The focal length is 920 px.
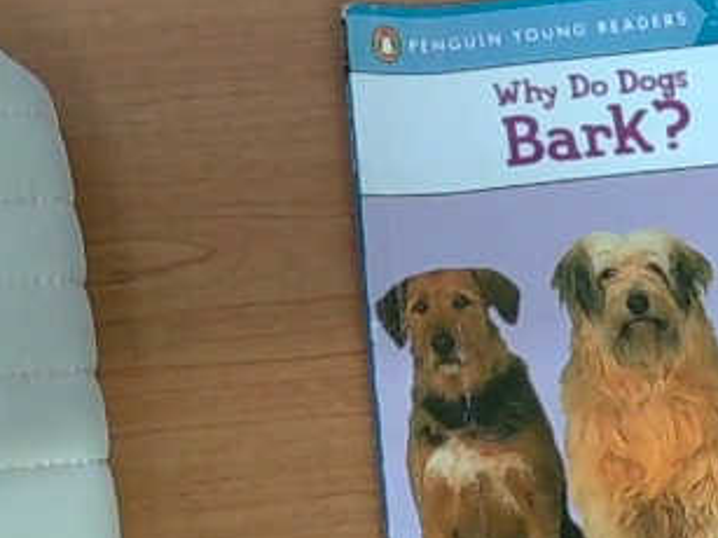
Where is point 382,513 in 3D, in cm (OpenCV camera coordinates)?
(0.7, 6.9, 25.5)

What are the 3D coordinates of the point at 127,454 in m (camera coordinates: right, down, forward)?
(-0.066, 0.054, 0.263)

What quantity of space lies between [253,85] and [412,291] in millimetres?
85

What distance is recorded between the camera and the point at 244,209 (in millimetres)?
283

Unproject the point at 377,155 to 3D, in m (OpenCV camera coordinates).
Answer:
(0.006, -0.034, 0.281)

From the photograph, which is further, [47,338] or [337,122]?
[337,122]

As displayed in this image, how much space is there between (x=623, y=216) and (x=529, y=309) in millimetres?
41

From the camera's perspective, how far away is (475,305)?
268mm

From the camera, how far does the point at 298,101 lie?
29.3cm

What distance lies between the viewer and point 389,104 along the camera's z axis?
28.6 centimetres

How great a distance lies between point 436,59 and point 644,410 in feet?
0.41

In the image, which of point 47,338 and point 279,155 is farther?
point 279,155

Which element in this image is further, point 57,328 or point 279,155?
point 279,155

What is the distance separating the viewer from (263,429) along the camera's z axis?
26.4 centimetres

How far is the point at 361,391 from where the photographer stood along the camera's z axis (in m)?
0.27

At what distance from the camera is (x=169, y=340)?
27.2cm

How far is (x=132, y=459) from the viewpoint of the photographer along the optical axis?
0.26m

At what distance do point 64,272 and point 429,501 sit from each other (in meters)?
0.12

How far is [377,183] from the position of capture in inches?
10.98

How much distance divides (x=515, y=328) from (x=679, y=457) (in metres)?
0.06

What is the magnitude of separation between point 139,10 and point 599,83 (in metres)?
0.15
